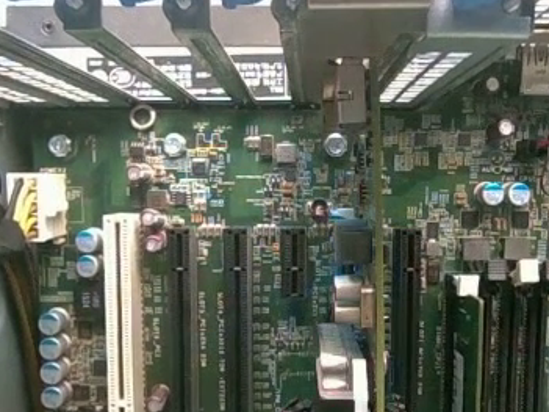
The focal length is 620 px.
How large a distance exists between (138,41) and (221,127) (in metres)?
0.094

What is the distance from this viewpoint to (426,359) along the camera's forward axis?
0.224 metres

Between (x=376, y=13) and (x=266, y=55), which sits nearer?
(x=376, y=13)

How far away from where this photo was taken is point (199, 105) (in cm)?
22.7

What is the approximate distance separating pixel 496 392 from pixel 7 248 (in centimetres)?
17.5

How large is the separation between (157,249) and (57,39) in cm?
9.6

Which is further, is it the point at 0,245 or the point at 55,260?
the point at 55,260

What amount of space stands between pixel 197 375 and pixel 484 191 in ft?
0.407

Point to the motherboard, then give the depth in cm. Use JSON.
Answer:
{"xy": [238, 191], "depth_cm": 22.8}

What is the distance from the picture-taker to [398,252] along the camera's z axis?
222mm

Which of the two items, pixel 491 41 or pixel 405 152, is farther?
pixel 405 152

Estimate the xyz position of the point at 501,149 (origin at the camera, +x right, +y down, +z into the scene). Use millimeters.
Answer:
(83, -21, 221)

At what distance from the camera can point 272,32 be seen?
0.125 meters

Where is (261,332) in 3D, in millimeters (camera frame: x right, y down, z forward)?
(-4, 47, 228)

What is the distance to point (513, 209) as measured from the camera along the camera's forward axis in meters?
0.221

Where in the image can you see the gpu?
(343, 406)

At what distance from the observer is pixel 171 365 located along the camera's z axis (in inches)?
9.04

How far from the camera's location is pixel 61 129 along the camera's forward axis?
0.230 metres

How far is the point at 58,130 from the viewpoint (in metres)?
0.230
